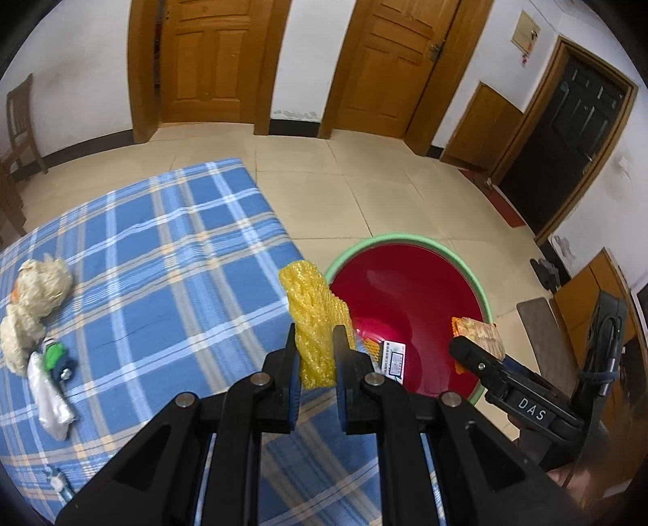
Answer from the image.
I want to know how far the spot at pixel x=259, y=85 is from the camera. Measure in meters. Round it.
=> That's 1.35 m.
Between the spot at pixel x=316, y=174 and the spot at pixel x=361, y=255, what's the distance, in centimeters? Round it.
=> approx 113 cm
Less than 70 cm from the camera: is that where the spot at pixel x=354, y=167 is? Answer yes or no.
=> No.
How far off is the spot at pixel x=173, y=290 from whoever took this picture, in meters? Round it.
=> 0.19 m.
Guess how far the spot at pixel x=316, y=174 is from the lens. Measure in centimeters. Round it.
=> It's roughly 132 cm from the lens.
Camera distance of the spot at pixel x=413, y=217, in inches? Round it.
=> 51 in or so.
